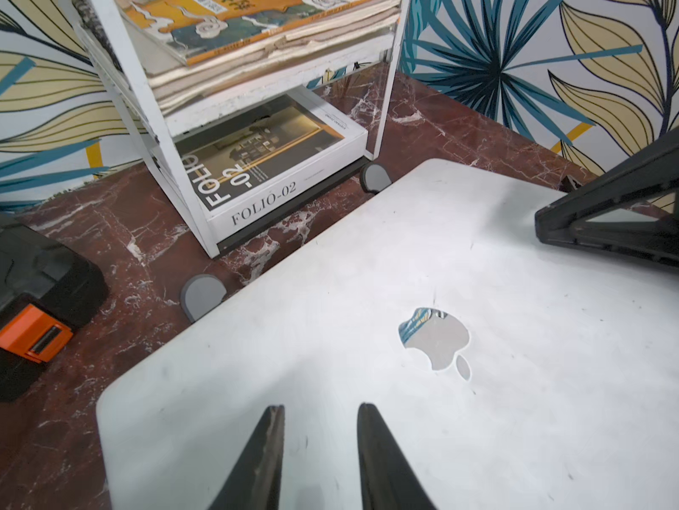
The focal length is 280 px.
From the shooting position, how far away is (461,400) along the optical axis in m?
0.144

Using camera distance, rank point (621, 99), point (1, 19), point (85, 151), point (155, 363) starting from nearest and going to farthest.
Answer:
point (155, 363) → point (1, 19) → point (85, 151) → point (621, 99)

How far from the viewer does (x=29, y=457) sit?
22.9 centimetres

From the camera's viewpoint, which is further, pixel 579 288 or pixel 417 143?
pixel 417 143

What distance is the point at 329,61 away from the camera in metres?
0.291

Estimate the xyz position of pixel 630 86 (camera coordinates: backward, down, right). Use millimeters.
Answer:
(-485, -249, 457)

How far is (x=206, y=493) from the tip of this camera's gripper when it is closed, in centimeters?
7.4

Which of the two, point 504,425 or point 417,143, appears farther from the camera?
point 417,143

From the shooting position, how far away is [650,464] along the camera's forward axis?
0.414 feet

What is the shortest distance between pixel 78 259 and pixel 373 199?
0.293 meters

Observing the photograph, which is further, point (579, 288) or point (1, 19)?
point (1, 19)

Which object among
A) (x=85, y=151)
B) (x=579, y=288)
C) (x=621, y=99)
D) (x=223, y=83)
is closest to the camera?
(x=579, y=288)

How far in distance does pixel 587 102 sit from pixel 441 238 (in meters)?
0.536

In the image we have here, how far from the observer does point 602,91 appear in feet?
1.674

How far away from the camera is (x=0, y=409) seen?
0.244 meters

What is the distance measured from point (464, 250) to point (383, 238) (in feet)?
0.180

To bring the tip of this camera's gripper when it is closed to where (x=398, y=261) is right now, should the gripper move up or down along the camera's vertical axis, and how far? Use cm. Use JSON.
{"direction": "up", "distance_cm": 4.6}

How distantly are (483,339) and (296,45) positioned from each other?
0.265m

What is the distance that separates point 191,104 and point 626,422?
0.319 m

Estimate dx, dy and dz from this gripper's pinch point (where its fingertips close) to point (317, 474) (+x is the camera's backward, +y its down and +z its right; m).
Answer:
(-0.028, 0.039, -0.003)

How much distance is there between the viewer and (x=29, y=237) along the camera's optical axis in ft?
0.851

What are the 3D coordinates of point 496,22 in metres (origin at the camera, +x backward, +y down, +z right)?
(-0.563, -0.413, 0.294)

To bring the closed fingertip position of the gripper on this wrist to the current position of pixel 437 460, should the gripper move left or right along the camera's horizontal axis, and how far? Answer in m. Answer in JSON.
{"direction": "right", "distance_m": 0.049}

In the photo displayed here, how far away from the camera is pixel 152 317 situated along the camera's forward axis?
1.005ft

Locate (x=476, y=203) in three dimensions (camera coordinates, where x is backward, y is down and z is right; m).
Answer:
(-0.229, -0.037, 0.105)

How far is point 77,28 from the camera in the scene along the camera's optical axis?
0.273m

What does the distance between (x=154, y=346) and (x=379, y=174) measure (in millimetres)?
284
